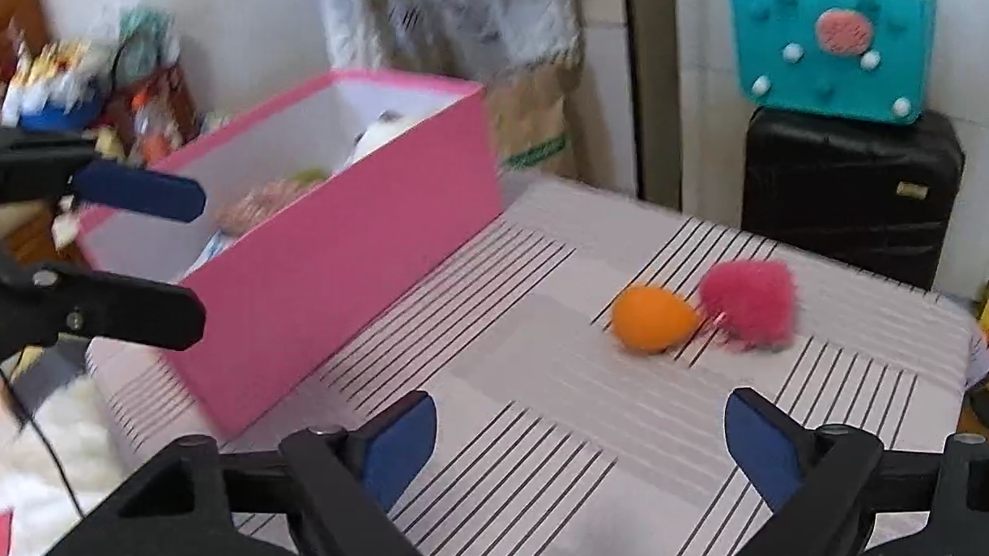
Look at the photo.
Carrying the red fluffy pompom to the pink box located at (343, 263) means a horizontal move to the left in the frame.
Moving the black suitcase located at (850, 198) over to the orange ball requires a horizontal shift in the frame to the left.
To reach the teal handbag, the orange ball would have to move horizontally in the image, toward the right.
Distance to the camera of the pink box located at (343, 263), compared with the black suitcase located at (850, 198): closer.
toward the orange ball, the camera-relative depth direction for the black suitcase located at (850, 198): closer
